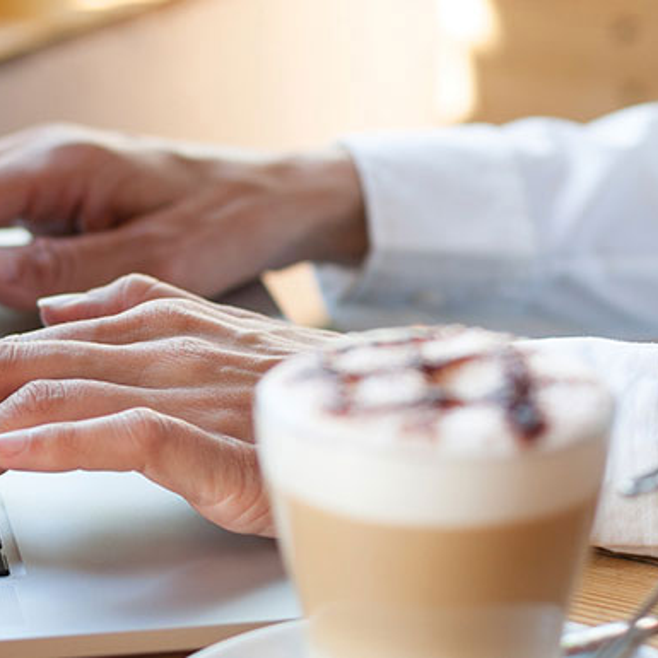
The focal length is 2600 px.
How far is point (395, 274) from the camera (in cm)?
125.5
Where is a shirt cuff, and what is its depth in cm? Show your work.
Pixel: (634, 445)
Edge pixels: (619, 342), (653, 556)
Span in the image = √((653 − 619)² + (556 − 342)²) = 217 px
Actual span ≈ 7.4 cm
Depth = focal length × actual span ÷ span in the image = 2600 × 7.4 ÷ 217 = 88.7 cm
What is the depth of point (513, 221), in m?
1.28
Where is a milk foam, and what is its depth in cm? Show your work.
Pixel: (434, 429)
Edge pixels: (257, 419), (602, 433)
Span in the image = √((602 − 257)² + (433 − 419)²) = 345 px
Actual span ≈ 9.1 cm
Depth = focal length × actual span ÷ span in the image = 2600 × 9.1 ÷ 345 = 68.6 cm
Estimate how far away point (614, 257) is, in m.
1.30
